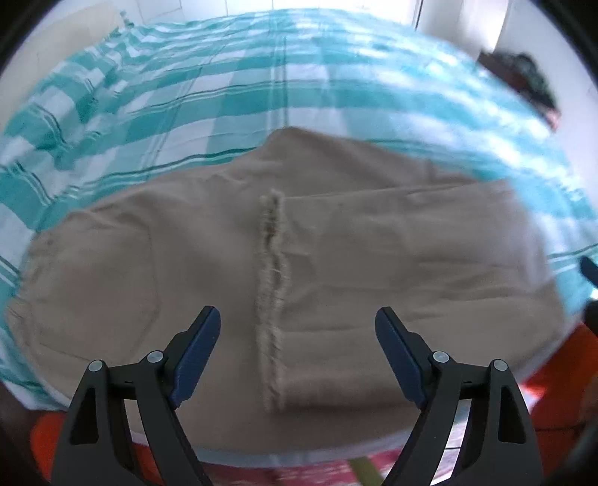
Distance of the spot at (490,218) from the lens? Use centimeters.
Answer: about 19.0 cm
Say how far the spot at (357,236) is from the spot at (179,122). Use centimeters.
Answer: about 31.7 cm
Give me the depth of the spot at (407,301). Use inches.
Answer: about 6.5 in
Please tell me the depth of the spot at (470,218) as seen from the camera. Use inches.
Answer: about 7.6 in
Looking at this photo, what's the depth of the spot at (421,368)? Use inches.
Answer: about 2.6 in
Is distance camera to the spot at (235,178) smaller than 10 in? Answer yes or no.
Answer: yes
